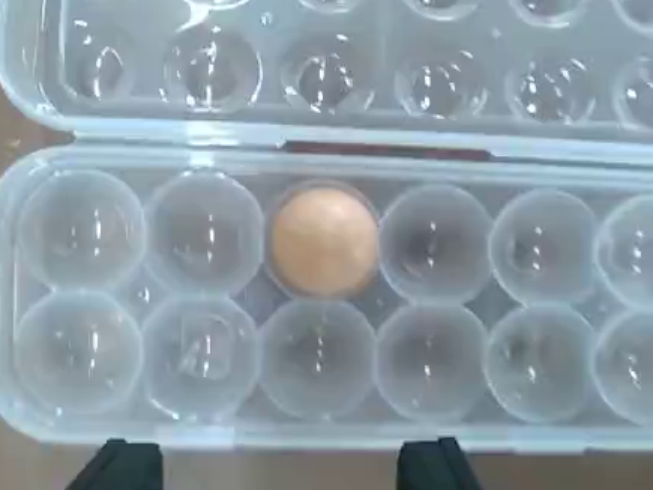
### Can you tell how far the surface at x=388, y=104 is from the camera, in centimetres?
24.4 centimetres.

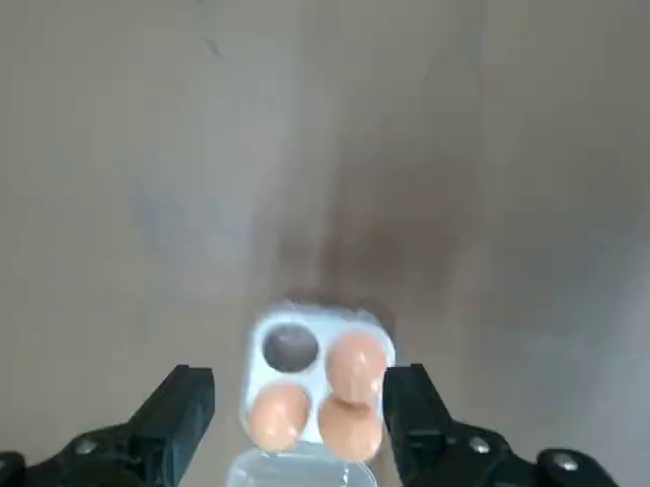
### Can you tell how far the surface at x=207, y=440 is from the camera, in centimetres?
31.2 centimetres.

